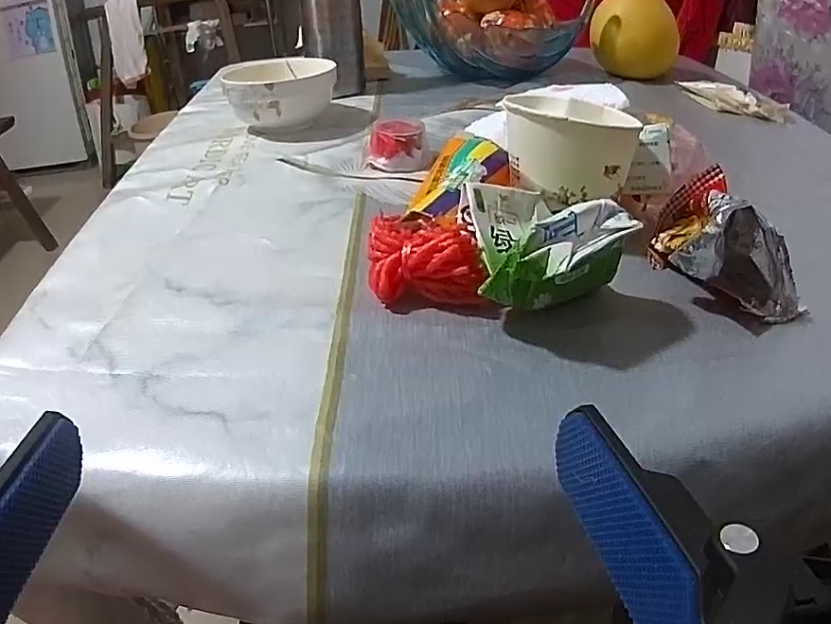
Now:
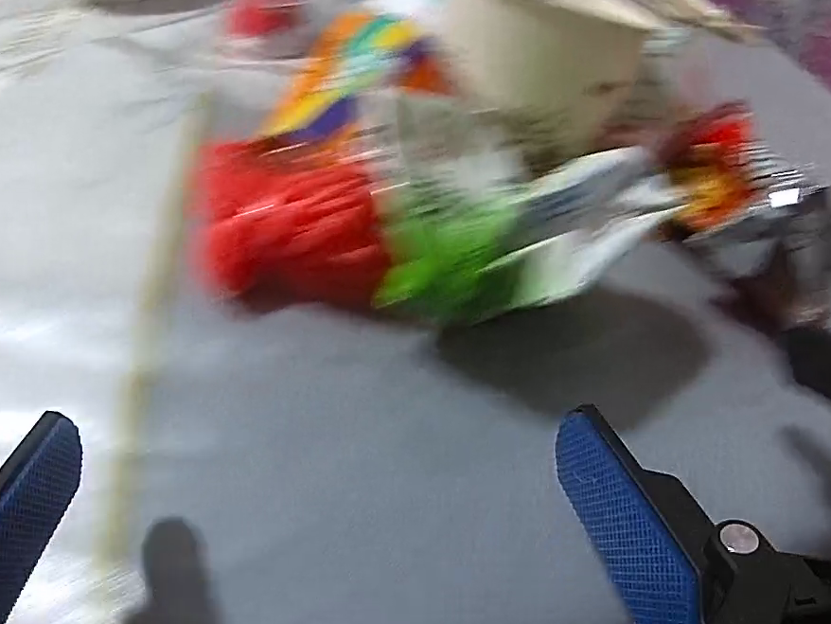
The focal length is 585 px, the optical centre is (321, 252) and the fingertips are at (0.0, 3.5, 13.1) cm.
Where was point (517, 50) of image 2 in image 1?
[551, 154]
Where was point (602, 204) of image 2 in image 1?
[589, 227]
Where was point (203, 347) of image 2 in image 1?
[373, 330]
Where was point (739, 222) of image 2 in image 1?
[696, 241]
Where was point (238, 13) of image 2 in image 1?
[375, 141]
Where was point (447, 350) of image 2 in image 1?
[517, 327]
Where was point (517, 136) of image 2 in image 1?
[558, 205]
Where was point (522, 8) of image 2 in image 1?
[554, 126]
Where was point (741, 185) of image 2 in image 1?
[705, 218]
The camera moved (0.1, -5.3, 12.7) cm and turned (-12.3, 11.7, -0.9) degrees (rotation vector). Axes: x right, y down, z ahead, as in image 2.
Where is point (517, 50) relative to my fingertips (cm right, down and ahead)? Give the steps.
Match in image 1: (551, 154)
Lens distortion: too large to triangulate
Depth by eye ≈ 19.3 cm
Right of the camera ≈ 7.0 cm
Down from the camera ≈ -7.3 cm
From the fingertips = (right, down, depth) - fingertips = (7.0, -7.3, 19.3) - (0.0, 3.5, 13.1) = (7.0, -10.8, 6.2) cm
Would the fingertips close on that exact spot? no
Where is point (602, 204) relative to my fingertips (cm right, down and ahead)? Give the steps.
Match in image 1: (589, 227)
Lens distortion: too large to triangulate
Depth by eye ≈ 14.5 cm
Right of the camera ≈ 7.6 cm
Down from the camera ≈ -1.3 cm
From the fingertips = (right, down, depth) - fingertips = (7.6, -1.3, 14.5) - (0.0, 3.5, 13.1) = (7.6, -4.8, 1.4) cm
Would the fingertips close on that exact spot? no
